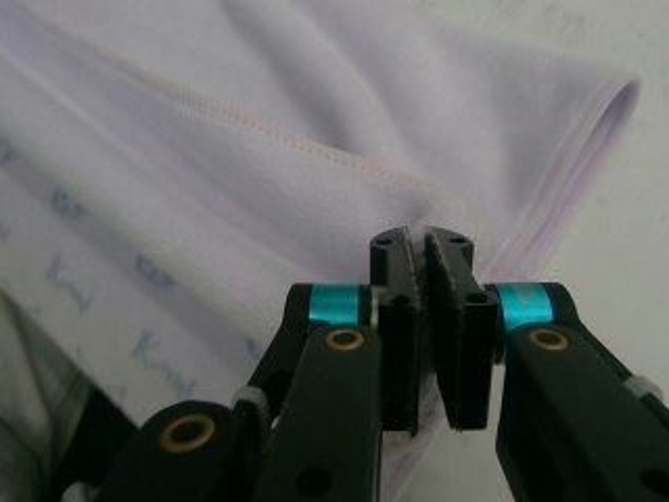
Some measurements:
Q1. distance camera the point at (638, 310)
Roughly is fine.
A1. The camera is 125 mm from the point at (638, 310).

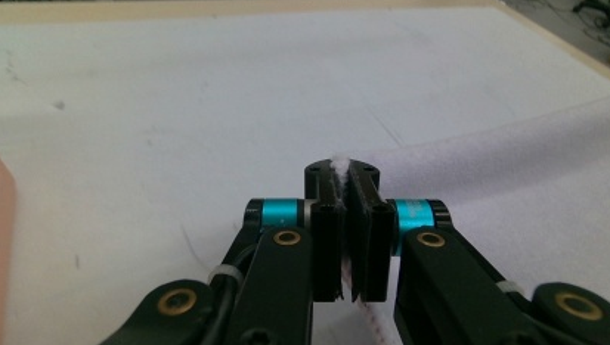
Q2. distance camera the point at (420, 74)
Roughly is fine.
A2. The camera is 284 mm from the point at (420, 74).

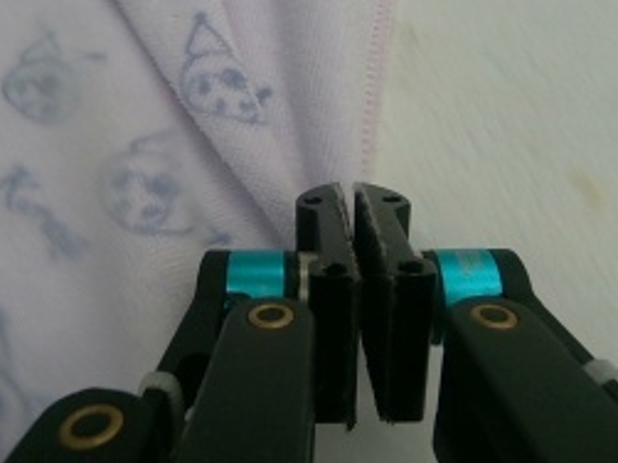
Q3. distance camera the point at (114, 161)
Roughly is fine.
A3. The camera is 105 mm from the point at (114, 161).

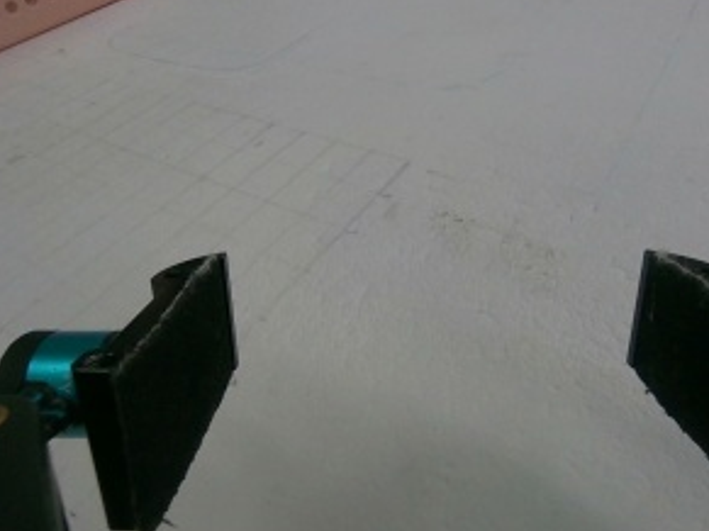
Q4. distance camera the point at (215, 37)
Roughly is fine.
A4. The camera is 357 mm from the point at (215, 37).

